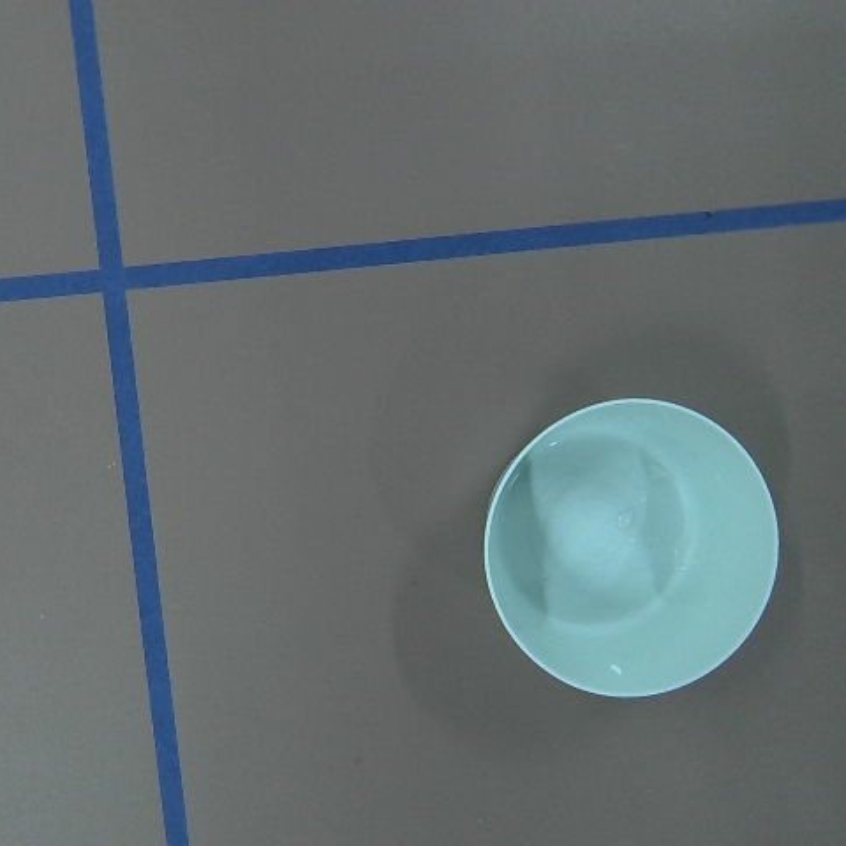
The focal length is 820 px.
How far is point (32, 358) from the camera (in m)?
0.362
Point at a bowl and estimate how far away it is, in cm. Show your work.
Position in the image: (630, 538)
Edge pixels: (631, 399), (631, 695)
Size in pixels = 695 - 399 = 296 px
Real size: about 13.0 cm
Distance = focal length * real size / size in pixels = 820 * 13.0 / 296 = 36.0 cm
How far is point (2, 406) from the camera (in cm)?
36.3
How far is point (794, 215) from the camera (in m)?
0.374
